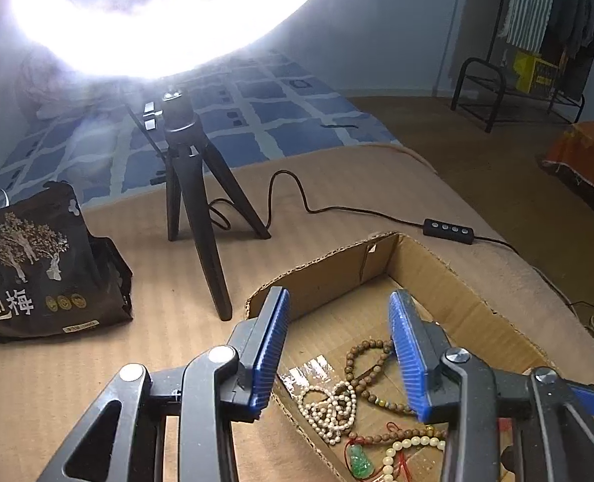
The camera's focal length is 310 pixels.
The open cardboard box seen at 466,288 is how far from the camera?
23.8 centimeters
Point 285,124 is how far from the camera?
60.9 centimeters
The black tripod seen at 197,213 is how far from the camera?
25.0 centimeters
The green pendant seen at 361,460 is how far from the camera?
18.7 centimeters
